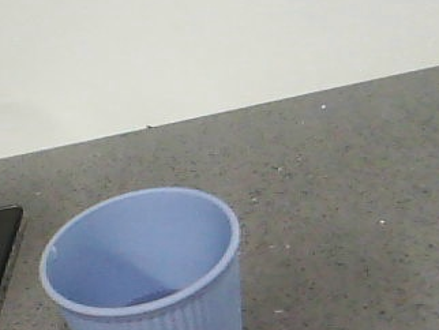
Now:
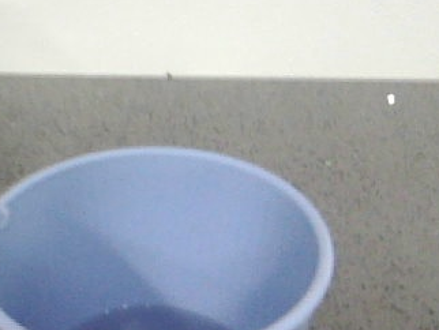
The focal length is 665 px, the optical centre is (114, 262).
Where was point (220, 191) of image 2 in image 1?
[179, 210]
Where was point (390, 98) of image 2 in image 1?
[323, 107]
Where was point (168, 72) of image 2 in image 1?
[148, 125]
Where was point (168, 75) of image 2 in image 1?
[148, 127]
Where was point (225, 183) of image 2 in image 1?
[181, 205]
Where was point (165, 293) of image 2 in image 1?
[163, 281]
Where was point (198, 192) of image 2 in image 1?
[167, 214]
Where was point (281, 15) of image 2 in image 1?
[223, 64]
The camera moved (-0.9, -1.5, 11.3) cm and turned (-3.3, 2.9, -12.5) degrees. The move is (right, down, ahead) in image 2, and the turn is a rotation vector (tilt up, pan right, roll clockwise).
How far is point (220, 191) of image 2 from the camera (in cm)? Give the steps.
In image 1: (179, 210)
Lens distortion: small
Corrected for the turn = (179, 210) rotated by (3.3, -2.9, 12.5) degrees = (160, 184)
Parallax in x = 160 - 220 = -60 px
Pixels from centre = 160 - 114 = 46 px
Depth = (focal length · move right - pixels from centre · move ahead) / parallax = (665 · (-0.9) - 46 · 11.3) / (-60) = (-598.5 - 519.8) / (-60) = -1118.3 / (-60) = 18.6 cm
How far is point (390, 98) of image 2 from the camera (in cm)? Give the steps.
In image 1: (323, 107)
Lens distortion: small
Corrected for the turn = (323, 107) rotated by (3.3, -2.9, 12.5) degrees = (322, 115)
Parallax in x = 322 - 390 = -68 px
Pixels from centre = 322 - 114 = 208 px
Depth = (focal length · move right - pixels from centre · move ahead) / parallax = (665 · (-0.9) - 208 · 11.3) / (-68) = (-598.5 - 2350.4) / (-68) = -2948.9 / (-68) = 43.4 cm
